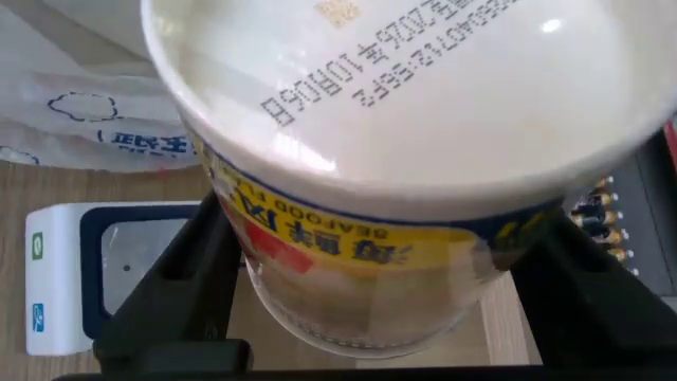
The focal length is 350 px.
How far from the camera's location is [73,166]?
0.872ft

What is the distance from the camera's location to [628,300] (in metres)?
0.07

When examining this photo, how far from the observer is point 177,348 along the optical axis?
0.218 feet

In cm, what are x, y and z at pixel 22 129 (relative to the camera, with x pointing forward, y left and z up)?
(23.6, 21.7, 4.2)

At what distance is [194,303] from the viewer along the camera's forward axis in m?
0.08

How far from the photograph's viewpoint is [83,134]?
25.6 centimetres

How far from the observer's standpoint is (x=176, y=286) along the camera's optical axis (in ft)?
0.26

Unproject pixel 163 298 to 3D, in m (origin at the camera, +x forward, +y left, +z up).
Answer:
(0.077, 0.039, -0.024)

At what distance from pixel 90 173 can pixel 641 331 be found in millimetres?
335

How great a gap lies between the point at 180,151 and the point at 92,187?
0.273ft

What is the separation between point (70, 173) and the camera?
0.871ft

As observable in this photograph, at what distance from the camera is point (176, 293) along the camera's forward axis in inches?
3.05

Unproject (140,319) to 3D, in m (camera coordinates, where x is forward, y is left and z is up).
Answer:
(0.072, 0.041, -0.027)

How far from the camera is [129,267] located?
9.41 inches
